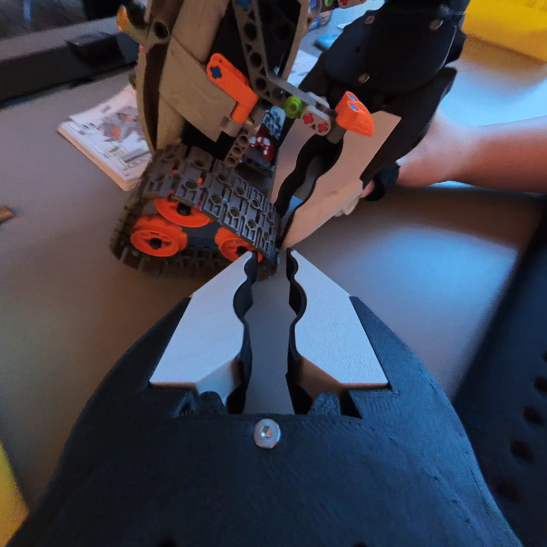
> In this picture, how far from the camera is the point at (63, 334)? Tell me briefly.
Around 15.3 cm.
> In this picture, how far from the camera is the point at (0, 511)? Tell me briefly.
Around 10.4 cm.
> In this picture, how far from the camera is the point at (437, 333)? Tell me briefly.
Around 17.0 cm.
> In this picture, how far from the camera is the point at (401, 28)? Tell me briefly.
Around 13.7 cm.
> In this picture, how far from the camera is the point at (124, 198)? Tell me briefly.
Around 21.0 cm.
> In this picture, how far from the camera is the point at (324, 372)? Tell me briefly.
Around 6.6 cm.
